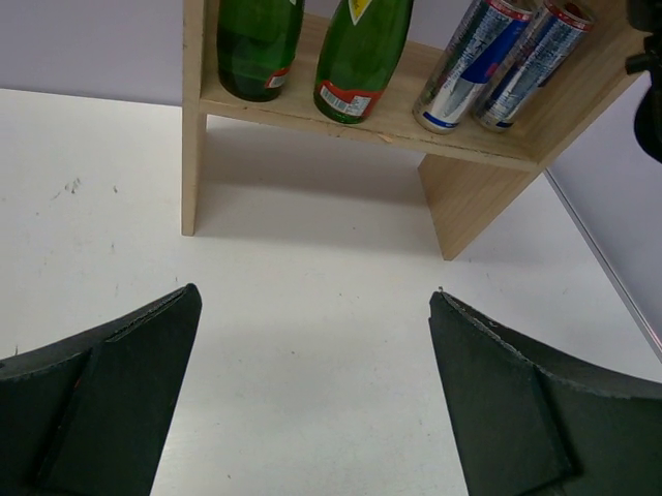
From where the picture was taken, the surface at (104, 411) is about 9 centimeters away.
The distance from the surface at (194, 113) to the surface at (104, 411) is 32 centimeters.
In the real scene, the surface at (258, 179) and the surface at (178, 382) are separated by 50 centimeters, point to point.
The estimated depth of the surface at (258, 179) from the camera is 60 centimeters.
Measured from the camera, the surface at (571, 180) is 88 centimeters away.
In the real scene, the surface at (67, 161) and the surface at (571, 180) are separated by 94 centimeters, point to point.
